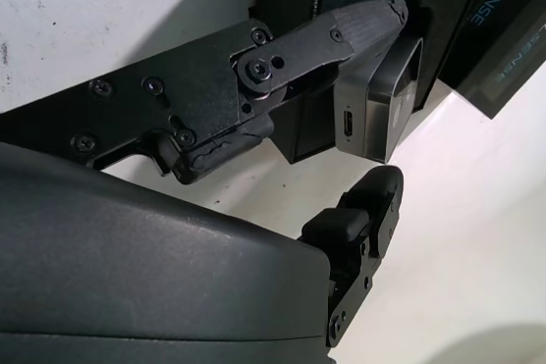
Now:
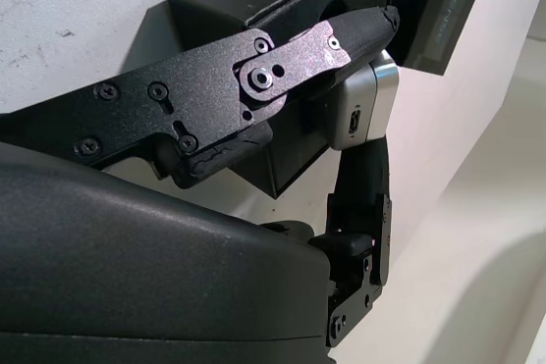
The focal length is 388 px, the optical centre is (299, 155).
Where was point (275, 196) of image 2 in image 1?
[292, 162]
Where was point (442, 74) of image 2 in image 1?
[491, 117]
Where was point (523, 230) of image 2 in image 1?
[519, 315]
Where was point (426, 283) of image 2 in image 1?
[403, 329]
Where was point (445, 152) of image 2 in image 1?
[467, 206]
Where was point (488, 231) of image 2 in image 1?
[483, 303]
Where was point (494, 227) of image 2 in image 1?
[490, 301]
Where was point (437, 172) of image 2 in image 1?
[452, 222]
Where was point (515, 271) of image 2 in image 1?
[496, 352]
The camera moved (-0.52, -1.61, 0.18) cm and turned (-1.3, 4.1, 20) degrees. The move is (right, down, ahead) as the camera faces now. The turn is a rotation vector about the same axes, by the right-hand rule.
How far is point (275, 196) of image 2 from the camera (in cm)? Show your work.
Same point in image 1: (292, 162)
Lens distortion: small
Corrected for the turn = (292, 162) rotated by (1.3, -4.1, -20) degrees = (266, 160)
Shift in y = 160 - 196 = -36 px
Pixels from centre = 160 - 155 = 5 px
Depth = (focal length * move down - pixels from centre * move ahead) / shift = (388 * (-1.61) - 5 * 0.18) / (-36) = (-624.68 - 0.9) / (-36) = -625.58 / (-36) = 17.4 cm
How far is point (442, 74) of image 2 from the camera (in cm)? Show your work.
Same point in image 1: (491, 117)
Lens distortion: small
Corrected for the turn = (491, 117) rotated by (1.3, -4.1, -20) degrees = (434, 52)
Shift in y = 52 - 74 = -22 px
Pixels from centre = 52 - 155 = -103 px
Depth = (focal length * move down - pixels from centre * move ahead) / shift = (388 * (-1.61) - (-103) * 0.18) / (-22) = (-624.68 - (-18.54)) / (-22) = -606.14 / (-22) = 27.6 cm
